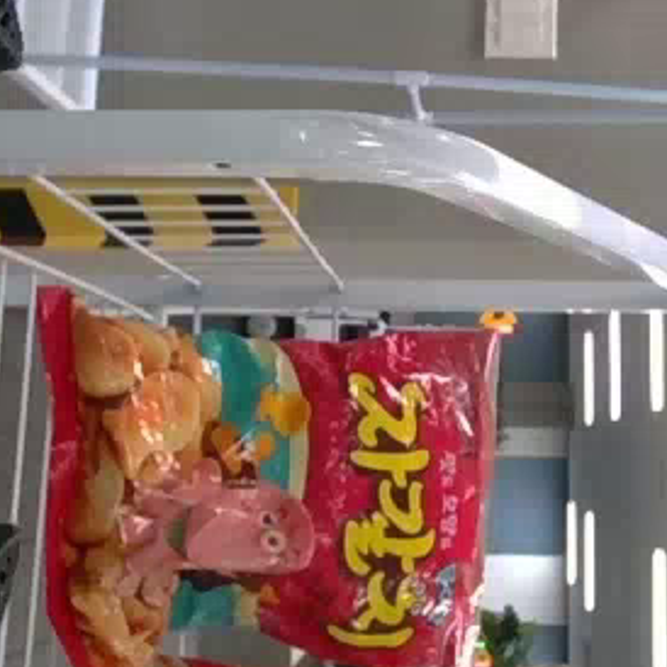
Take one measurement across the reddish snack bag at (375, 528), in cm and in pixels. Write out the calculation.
Physical span ≈ 15.0 cm
Endpoints: (364, 665), (393, 333)
Span in the image = √((393 − 364)² + (665 − 333)²) = 333 px
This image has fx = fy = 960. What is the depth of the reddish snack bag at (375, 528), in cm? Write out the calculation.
Distance from the camera = focal length × physical span / span in the image = 960 × 15.0 / 333 = 43.2 cm
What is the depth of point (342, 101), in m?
1.557
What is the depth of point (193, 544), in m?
0.376
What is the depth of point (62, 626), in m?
0.375
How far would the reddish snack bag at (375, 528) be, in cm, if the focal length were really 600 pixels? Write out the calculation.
Distance from the camera = focal length × physical span / span in the image = 600 × 15.0 / 333 = 27.0 cm
